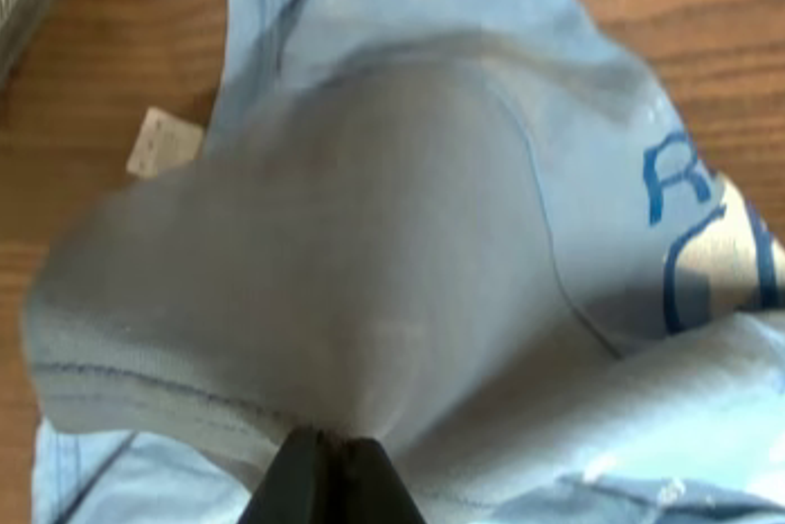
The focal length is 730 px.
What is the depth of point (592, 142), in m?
0.289
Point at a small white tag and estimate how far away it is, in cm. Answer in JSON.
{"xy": [169, 138], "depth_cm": 28.0}
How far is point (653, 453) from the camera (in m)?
0.326
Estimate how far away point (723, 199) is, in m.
0.301
